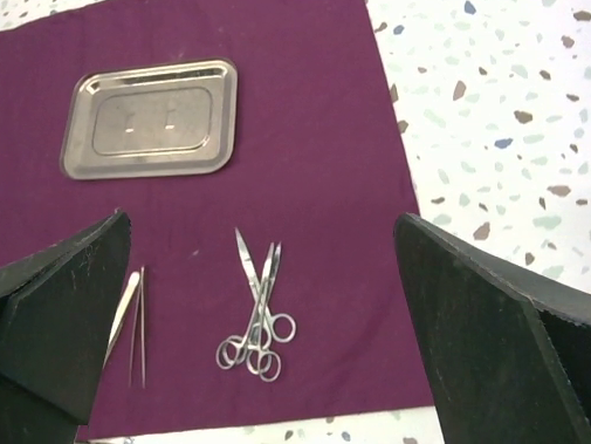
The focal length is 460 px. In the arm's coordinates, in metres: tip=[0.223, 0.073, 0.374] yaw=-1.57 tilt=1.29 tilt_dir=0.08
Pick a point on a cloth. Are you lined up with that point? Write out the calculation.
Cloth: pixel (315, 179)
Where the gripper would land, going straight down: (351, 321)
Offset right in the image ≈ -0.031 m
Offset up in the image ≈ 0.158 m
Image right, in the arm's axes = (cos(yaw), sin(yaw)) = (cos(-1.57), sin(-1.57)) = (0.001, -1.000)
Image up, in the arm's axes = (-sin(yaw), cos(yaw)) = (1.000, 0.001)
Move = offset right × image right + offset up × image up = -0.031 × (0.001, -1.000) + 0.158 × (1.000, 0.001) = (0.158, 0.031) m
New position = tip + move = (0.223, 0.073) + (0.158, 0.031) = (0.381, 0.104) m
Length of the move = √(0.158² + 0.031²) = 0.161 m
Lined up (within 0.02 m)? 0.161 ≥ 0.02, so no
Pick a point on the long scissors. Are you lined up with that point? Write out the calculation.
Long scissors: pixel (247, 263)
Where the gripper would land, going straight down: (351, 321)
Offset right in the image ≈ -0.111 m
Offset up in the image ≈ 0.066 m
Image right, in the arm's axes = (cos(yaw), sin(yaw)) = (cos(-1.57), sin(-1.57)) = (0.001, -1.000)
Image up, in the arm's axes = (-sin(yaw), cos(yaw)) = (1.000, 0.001)
Move = offset right × image right + offset up × image up = -0.111 × (0.001, -1.000) + 0.066 × (1.000, 0.001) = (0.066, 0.111) m
New position = tip + move = (0.223, 0.073) + (0.066, 0.111) = (0.289, 0.184) m
Length of the move = √(0.066² + 0.111²) = 0.129 m
Lined up (within 0.02 m)? 0.129 ≥ 0.02, so no
